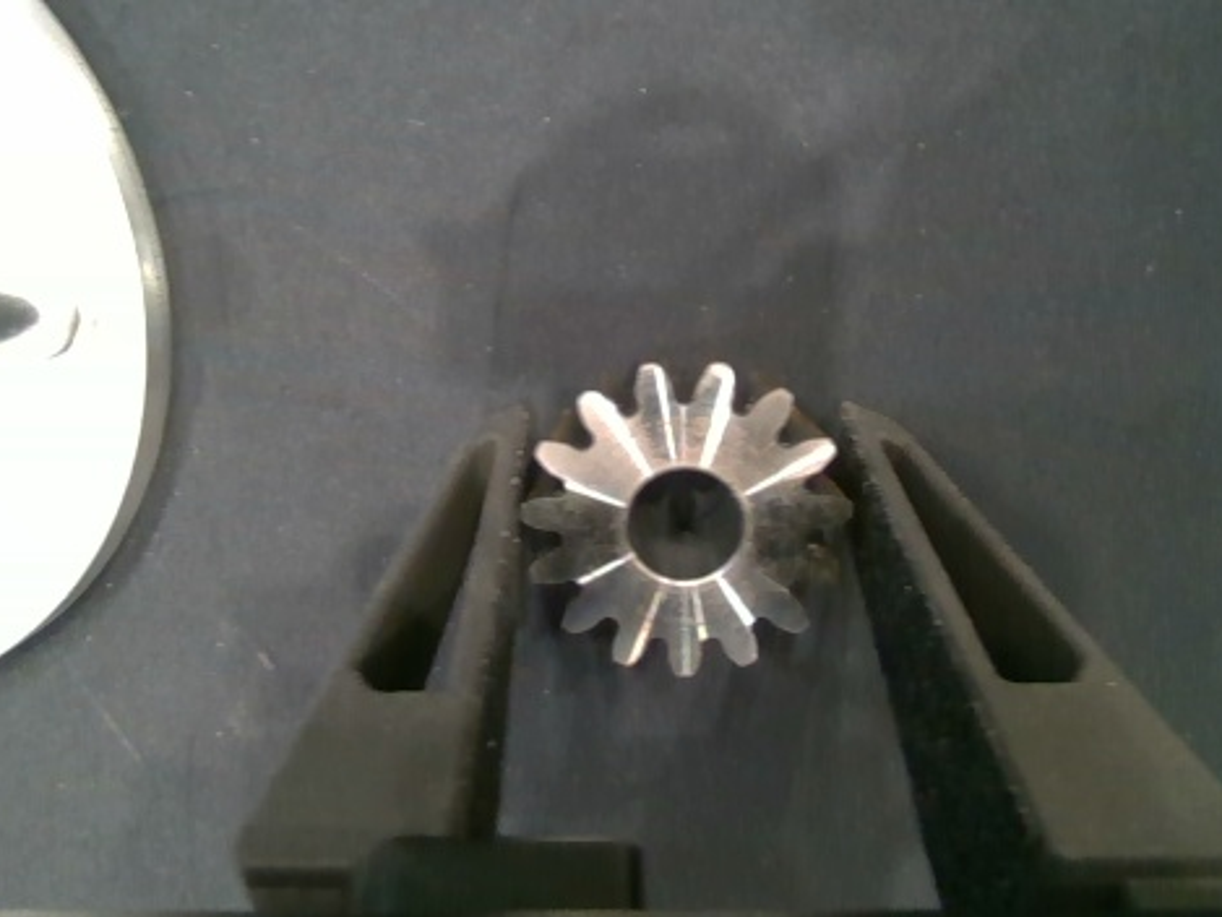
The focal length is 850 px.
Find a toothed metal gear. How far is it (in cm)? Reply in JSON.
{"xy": [686, 517], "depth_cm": 11.6}
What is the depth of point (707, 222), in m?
0.12
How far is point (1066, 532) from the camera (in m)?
0.13
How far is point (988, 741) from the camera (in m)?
0.07
